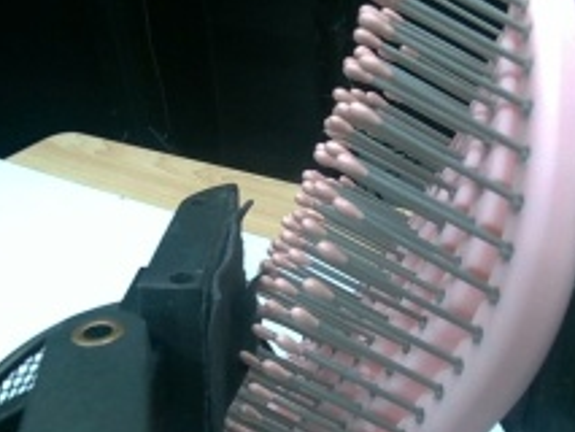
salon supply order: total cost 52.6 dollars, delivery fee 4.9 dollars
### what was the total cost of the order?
52.6 dollars

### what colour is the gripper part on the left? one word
black

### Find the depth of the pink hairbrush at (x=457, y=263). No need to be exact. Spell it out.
Three inches.

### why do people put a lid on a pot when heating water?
it keeps the heat in so the water boils faster.

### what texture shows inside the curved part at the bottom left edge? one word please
mesh

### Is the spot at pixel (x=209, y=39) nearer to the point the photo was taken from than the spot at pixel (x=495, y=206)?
Nope.

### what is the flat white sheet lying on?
a light wooden surface

